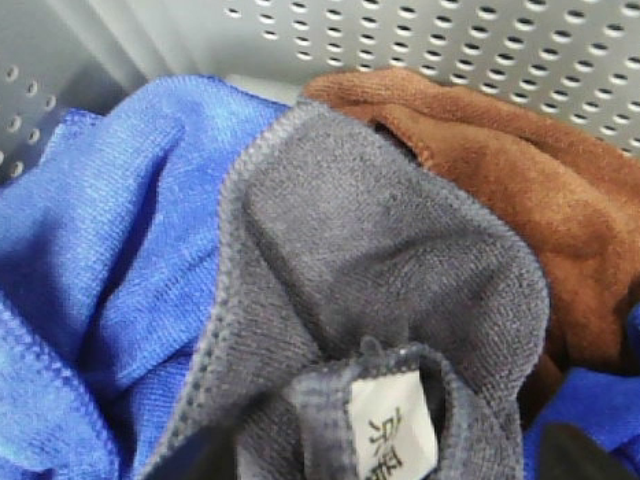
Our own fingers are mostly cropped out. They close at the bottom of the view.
**Question:** What is the projected distance from the fingertips to the greyish-lavender towel at [363, 268] along the approach direction? (Unit: mm)
**Answer:** 62

**Question:** To get my fingers lined up with the greyish-lavender towel at [363, 268], which way and how far do I move sideways? (Unit: mm)
**Answer:** left 4

**Question:** From the wrist cam's point of view, where is the brown cloth at [610, 226] relative to the gripper's aim, horizontally and vertically? (Unit: mm)
**Answer:** right 74, then up 16

**Question:** What's the remaining forward stroke to the brown cloth at [610, 226]? (Unit: mm)
**Answer:** 109

